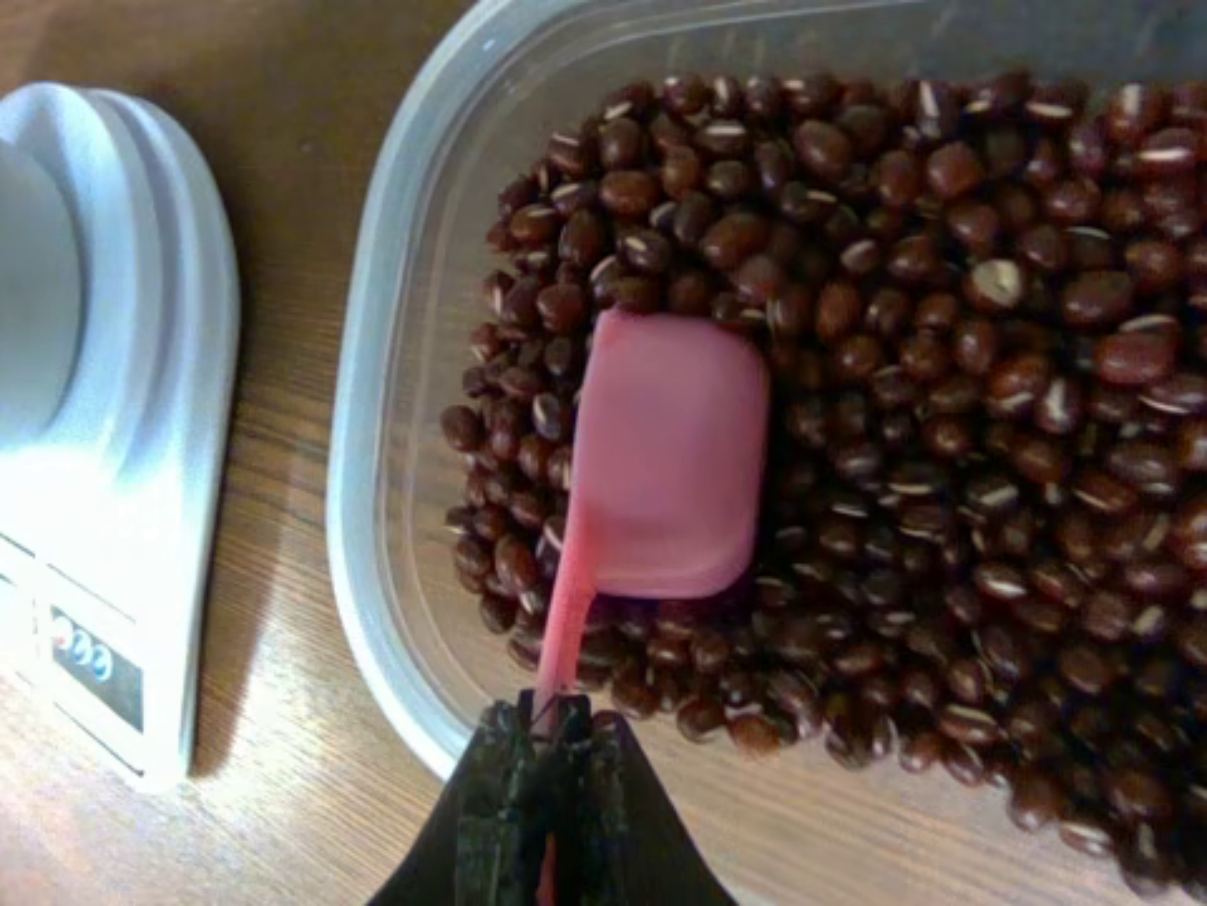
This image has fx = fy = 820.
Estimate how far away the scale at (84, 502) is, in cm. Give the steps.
Physical size ≈ 21.8 cm
Edge pixels: (72, 730), (119, 95)
Apparent size = √((119 − 72)² + (730 − 95)²) = 637 px
Distance from the camera = focal length × physical size ÷ apparent size = 820 × 21.8 ÷ 637 = 28.1 cm
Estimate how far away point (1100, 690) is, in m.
0.10
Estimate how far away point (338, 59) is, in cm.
24.0
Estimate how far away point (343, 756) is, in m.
0.23
